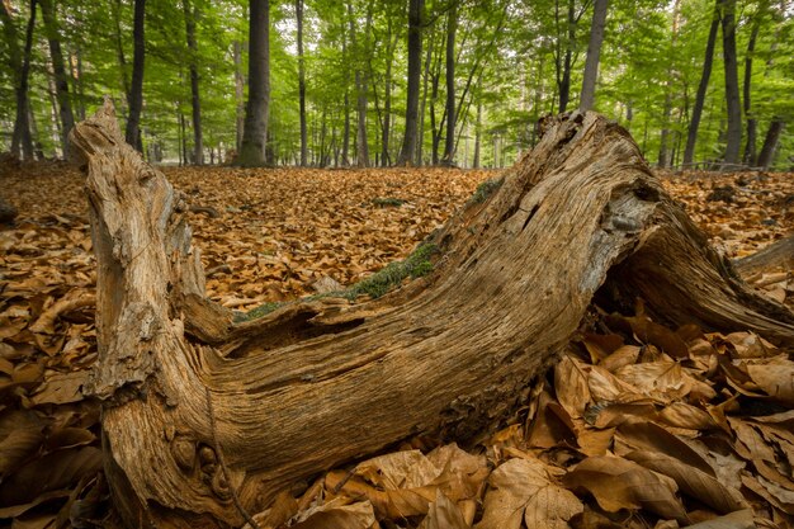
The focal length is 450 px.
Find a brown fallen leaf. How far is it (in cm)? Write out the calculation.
Position in the image: (627, 486)
Endpoints: (572, 470), (683, 506)
Size in the image = sqrt((683 - 572)^2 + (506 - 470)^2) = 117 px
Real size ≈ 7.2 cm
Depth = focal length * real size / size in the image = 450 * 7.2 / 117 = 27.7 cm
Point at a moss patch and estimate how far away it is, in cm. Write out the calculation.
Position in the image: (369, 283)
Endpoints: (237, 321), (438, 253)
Size in the image = sqrt((438 - 237)^2 + (321 - 253)^2) = 212 px
Real size ≈ 21.7 cm
Depth = focal length * real size / size in the image = 450 * 21.7 / 212 = 46.1 cm
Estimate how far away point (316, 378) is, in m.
0.330
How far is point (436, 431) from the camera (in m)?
0.336
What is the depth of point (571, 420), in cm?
33.6
